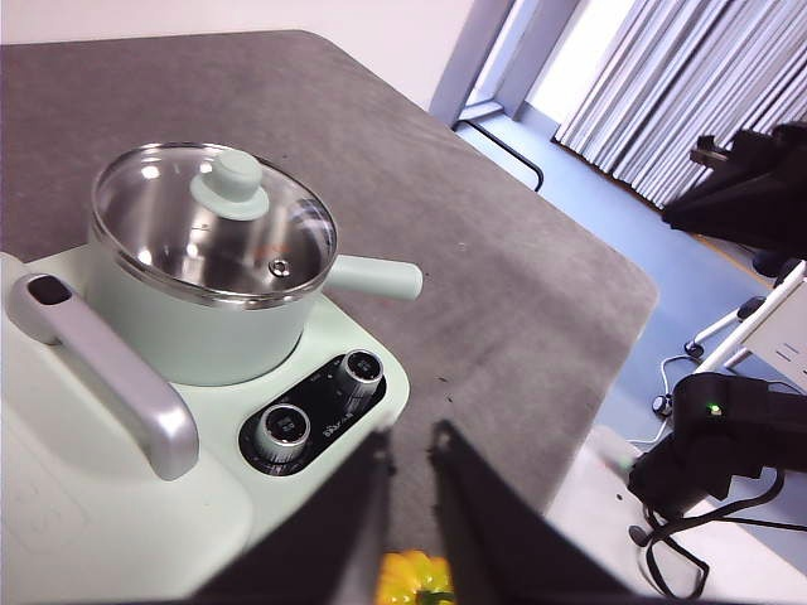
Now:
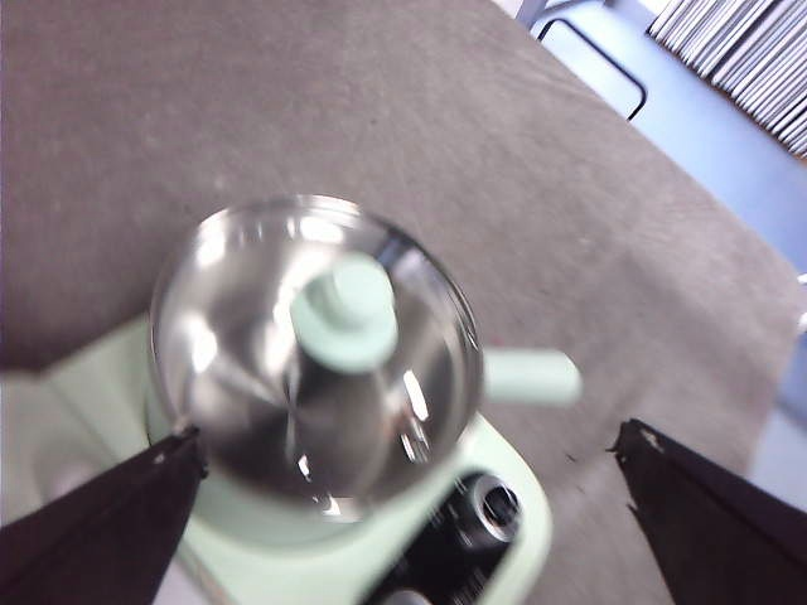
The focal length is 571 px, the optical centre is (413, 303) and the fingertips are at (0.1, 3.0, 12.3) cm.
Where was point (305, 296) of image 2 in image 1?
[202, 177]
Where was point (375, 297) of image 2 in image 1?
[250, 171]
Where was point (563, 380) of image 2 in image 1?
[411, 280]
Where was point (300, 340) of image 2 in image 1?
[197, 201]
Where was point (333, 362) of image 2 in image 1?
[218, 212]
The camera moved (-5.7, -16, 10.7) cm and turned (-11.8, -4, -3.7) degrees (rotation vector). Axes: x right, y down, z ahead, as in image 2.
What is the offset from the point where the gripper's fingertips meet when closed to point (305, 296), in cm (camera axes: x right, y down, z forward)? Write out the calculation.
In image 1: (202, 177)
Lens distortion: small
Without the rotation = (202, 177) rotated by (11.8, 4, 3.7) degrees = (246, 37)
Parallax in y = 37 - 296 = -259 px
Pixels from centre = 37 - 303 = -266 px
Depth = (focal length * move down - pixels from centre * move ahead) / parallax = (571 * (-16) - (-266) * 10.7) / (-259) = (-9136 - (-2846.2)) / (-259) = -6289.8 / (-259) = 24.3 cm
Right of the camera = (x - centre x) * depth / focal length = (305 - 413) * 24.3 / 571 = -4.6 cm
Down from the camera = (y - centre y) * depth / focal length = (296 - 303) * 24.3 / 571 = -0.3 cm
Offset = (right, down, depth) - fingertips = (-4.6, -0.3, 24.3) - (0.1, 3.0, 12.3) = (-4.7, -3.3, 12.0) cm
Between the fingers? no
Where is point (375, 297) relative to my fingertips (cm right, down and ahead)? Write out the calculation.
In image 1: (250, 171)
Lens distortion: small
Without the rotation = (250, 171) rotated by (11.8, 4, 3.7) degrees = (295, 33)
Parallax in y = 33 - 297 = -264 px
Pixels from centre = 33 - 303 = -270 px
Depth = (focal length * move down - pixels from centre * move ahead) / parallax = (571 * (-16) - (-270) * 10.7) / (-264) = (-9136 - (-2889)) / (-264) = -6247 / (-264) = 23.7 cm
Right of the camera = (x - centre x) * depth / focal length = (375 - 413) * 23.7 / 571 = -1.6 cm
Down from the camera = (y - centre y) * depth / focal length = (297 - 303) * 23.7 / 571 = -0.2 cm
Offset = (right, down, depth) - fingertips = (-1.6, -0.2, 23.7) - (0.1, 3.0, 12.3) = (-1.7, -3.2, 11.4) cm
Between the fingers? no
